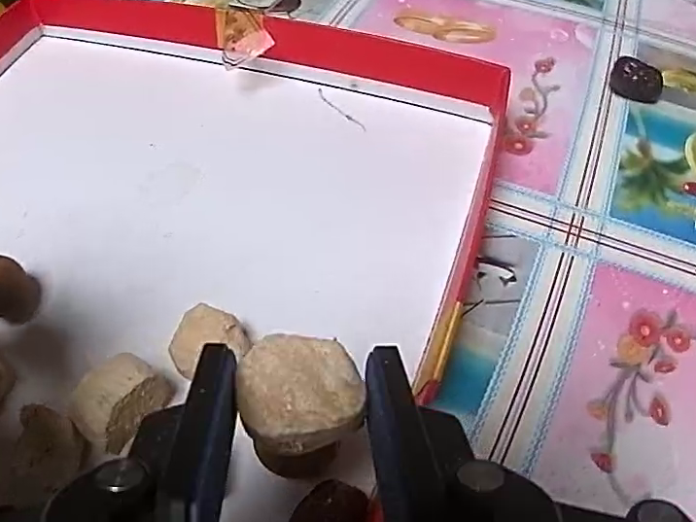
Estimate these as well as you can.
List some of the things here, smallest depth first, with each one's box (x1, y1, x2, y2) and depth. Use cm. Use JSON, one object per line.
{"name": "brown round object", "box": [254, 440, 339, 479], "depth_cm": 15.1}
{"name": "small dark brown object", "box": [608, 54, 664, 104], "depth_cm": 23.4}

